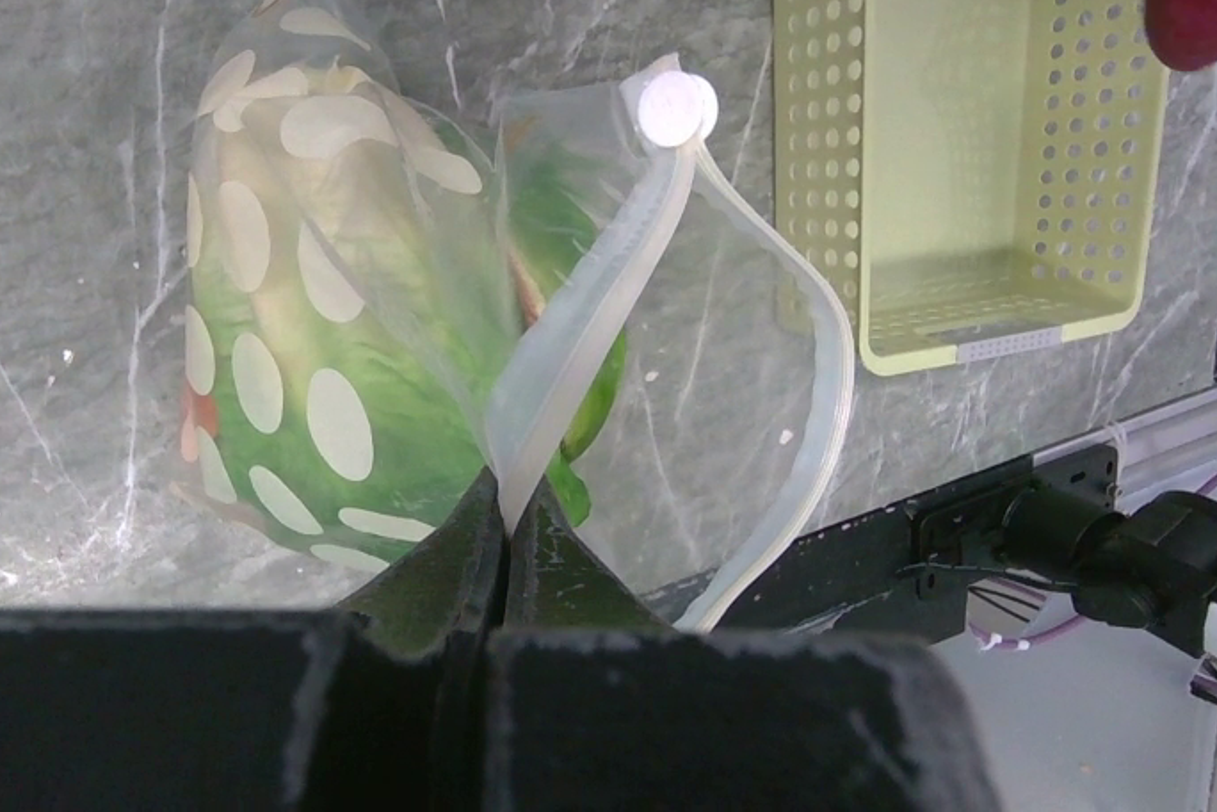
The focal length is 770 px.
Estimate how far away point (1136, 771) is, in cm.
72.3
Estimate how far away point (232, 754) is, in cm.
3.1
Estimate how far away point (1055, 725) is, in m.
0.658
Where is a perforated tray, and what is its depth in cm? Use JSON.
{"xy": [970, 77], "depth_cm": 47.2}
